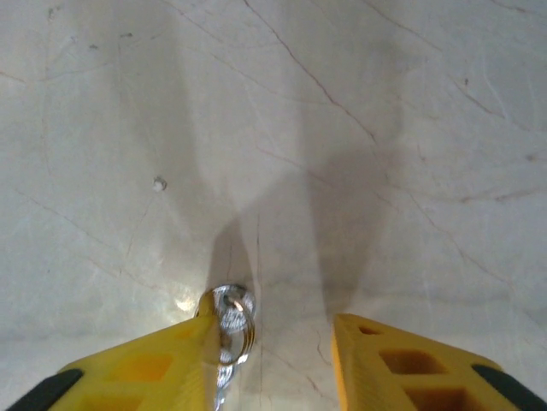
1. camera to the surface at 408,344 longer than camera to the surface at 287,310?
No.
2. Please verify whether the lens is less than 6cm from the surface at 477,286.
No.
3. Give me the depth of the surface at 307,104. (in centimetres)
9.1cm.
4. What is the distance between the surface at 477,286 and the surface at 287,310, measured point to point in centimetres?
5.2cm.
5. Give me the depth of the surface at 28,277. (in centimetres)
11.1cm.
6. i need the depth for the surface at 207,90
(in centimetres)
9.5cm.
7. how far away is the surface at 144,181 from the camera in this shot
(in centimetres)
10.1cm.
